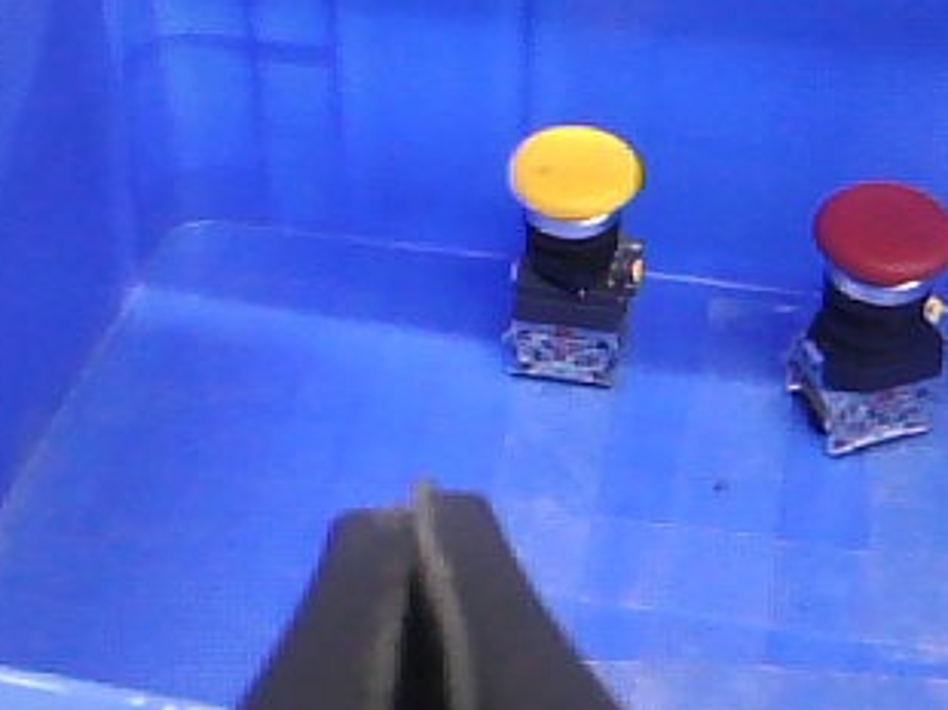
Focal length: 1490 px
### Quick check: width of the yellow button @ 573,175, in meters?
0.036 meters.

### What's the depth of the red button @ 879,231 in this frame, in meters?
0.399 meters.

